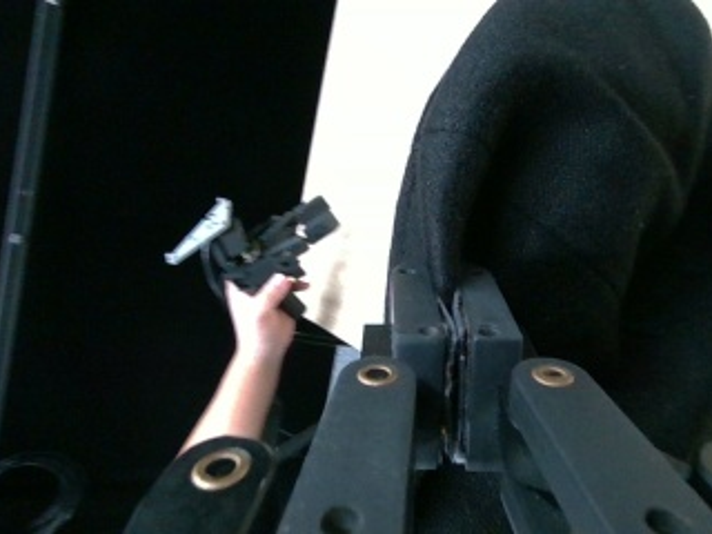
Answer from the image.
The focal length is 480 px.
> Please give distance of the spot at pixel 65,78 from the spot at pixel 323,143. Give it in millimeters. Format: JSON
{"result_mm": 516}
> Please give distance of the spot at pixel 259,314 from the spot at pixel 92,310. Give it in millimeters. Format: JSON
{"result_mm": 697}
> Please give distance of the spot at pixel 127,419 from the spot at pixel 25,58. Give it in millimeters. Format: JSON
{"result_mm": 784}
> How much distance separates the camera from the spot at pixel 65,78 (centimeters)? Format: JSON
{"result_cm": 91.7}
